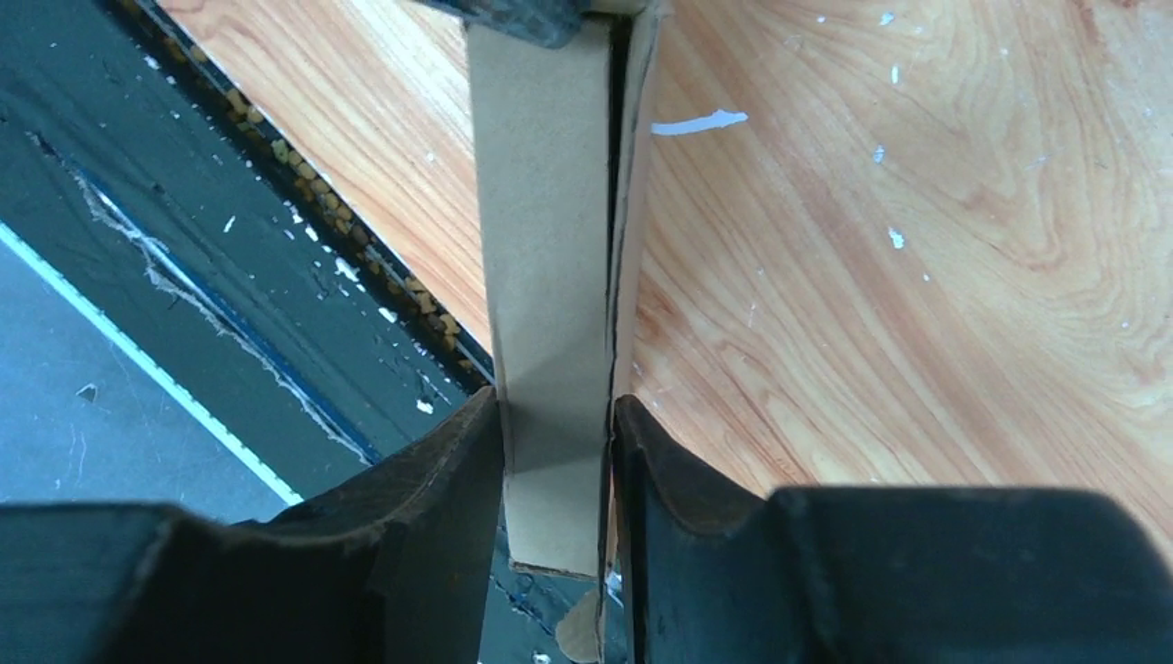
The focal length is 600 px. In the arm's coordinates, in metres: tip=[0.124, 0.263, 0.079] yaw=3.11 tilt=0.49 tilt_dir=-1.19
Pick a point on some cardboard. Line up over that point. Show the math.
Cardboard: at (559, 100)
Spot straight below the gripper: (557, 400)
Error right in the picture ≈ 0.008 m
Error up in the picture ≈ 0.071 m
Picture right, in the arm's axes = (cos(yaw), sin(yaw)) = (cos(3.11), sin(3.11)) = (-1.000, 0.032)
Picture up, in the arm's axes = (-sin(yaw), cos(yaw)) = (-0.032, -1.000)
Move = error right × picture right + error up × picture up = 0.008 × (-1.000, 0.032) + 0.071 × (-0.032, -1.000) = (-0.010, -0.071) m
Target = tip + move = (0.124, 0.263) + (-0.010, -0.071) = (0.114, 0.192) m
Length of the move = √((-0.010)² + (-0.071)²) = 0.072 m
Lined up already (within 0.02 m)? 0.072 ≥ 0.02, so no
